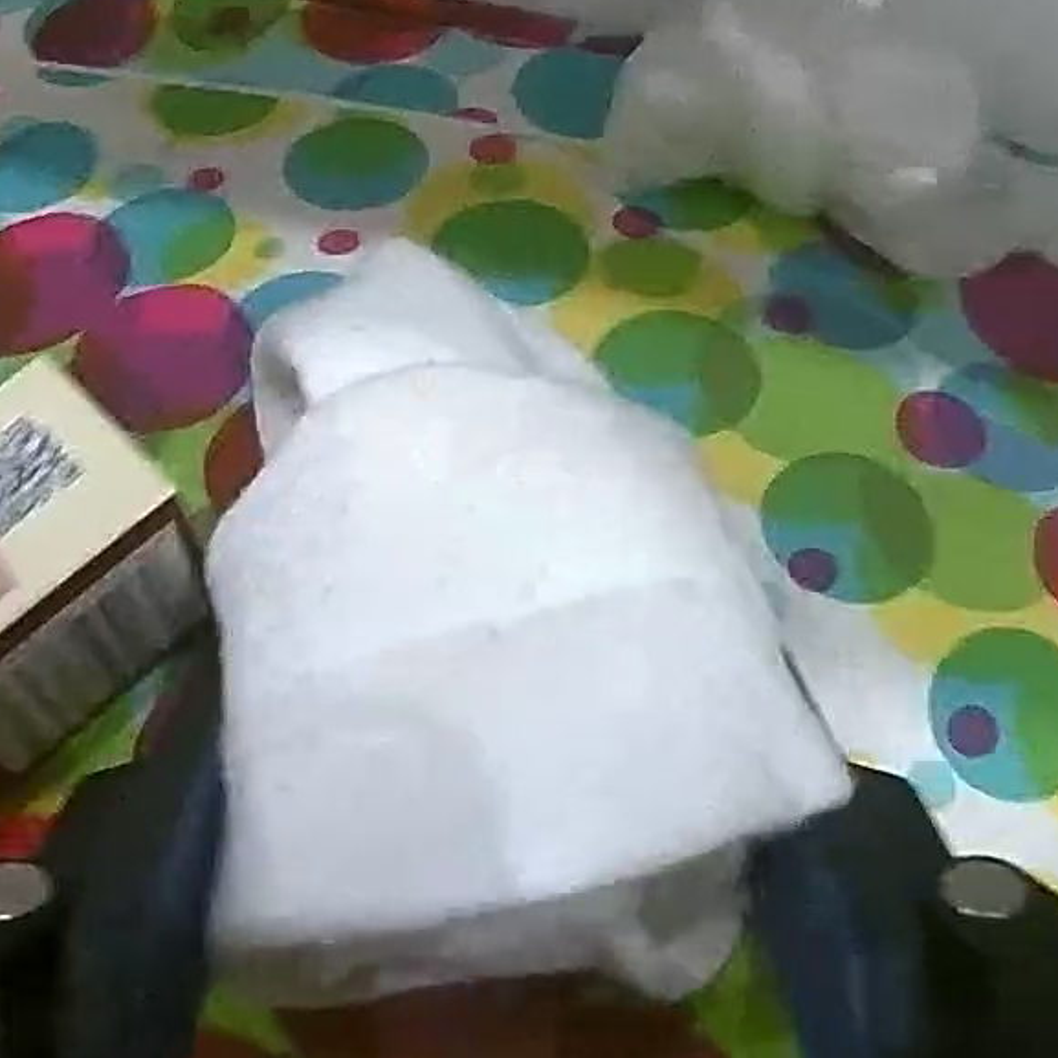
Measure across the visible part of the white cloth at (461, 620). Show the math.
Real size: about 5.2 cm
Endpoints: (219, 622), (776, 619)
Size in the image = sqrt((776 - 219)^2 + (622 - 619)^2) = 557 px
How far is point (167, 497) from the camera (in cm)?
11.4
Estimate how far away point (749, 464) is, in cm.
15.2
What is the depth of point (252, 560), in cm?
10.5
